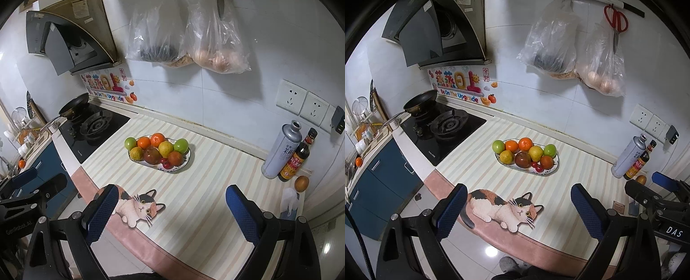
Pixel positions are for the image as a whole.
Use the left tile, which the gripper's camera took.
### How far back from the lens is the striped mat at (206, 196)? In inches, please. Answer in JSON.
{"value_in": 17}

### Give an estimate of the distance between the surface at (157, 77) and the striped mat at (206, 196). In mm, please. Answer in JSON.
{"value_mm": 517}

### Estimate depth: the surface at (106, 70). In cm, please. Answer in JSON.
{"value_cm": 74}

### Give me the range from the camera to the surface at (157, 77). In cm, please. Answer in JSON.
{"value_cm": 56}

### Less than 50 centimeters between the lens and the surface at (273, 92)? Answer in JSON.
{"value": true}

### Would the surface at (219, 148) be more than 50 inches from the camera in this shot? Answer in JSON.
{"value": false}

